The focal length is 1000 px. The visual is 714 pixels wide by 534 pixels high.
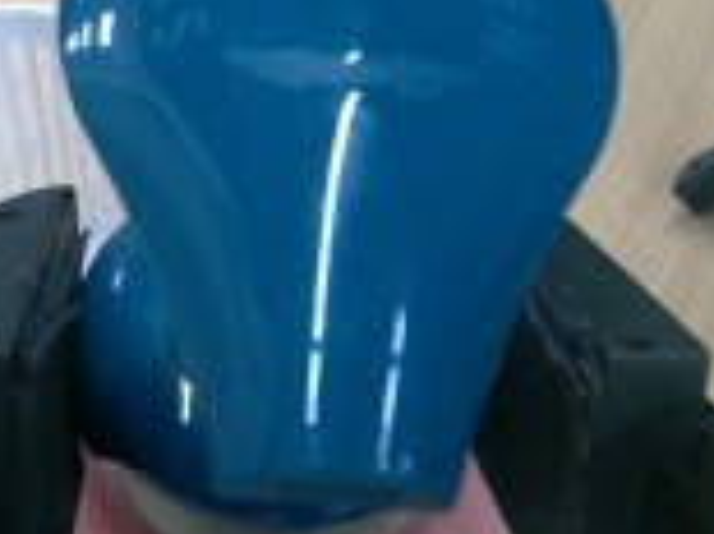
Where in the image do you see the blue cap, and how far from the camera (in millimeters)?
(333, 126), 75 millimeters

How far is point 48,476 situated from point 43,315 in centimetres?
1.4

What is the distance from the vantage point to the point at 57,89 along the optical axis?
30.5cm

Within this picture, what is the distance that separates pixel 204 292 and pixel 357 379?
13 mm

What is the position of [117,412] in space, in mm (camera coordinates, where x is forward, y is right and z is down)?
(93, -23, 14)

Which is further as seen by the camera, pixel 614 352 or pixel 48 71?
pixel 48 71

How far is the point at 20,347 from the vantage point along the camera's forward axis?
0.080 meters

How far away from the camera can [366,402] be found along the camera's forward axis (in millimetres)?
74

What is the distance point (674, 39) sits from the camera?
0.453m

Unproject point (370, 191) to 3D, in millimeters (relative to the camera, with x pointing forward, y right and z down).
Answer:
(75, 1, -6)

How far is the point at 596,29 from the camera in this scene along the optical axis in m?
0.084

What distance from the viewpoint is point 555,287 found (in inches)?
3.75

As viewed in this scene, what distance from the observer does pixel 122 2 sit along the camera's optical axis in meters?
0.079

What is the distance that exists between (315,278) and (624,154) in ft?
1.156

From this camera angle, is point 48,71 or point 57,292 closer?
point 57,292

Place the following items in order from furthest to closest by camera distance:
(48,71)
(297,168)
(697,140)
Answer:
(697,140) > (48,71) > (297,168)

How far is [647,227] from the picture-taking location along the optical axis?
0.386 metres

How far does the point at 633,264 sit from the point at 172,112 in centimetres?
31.9
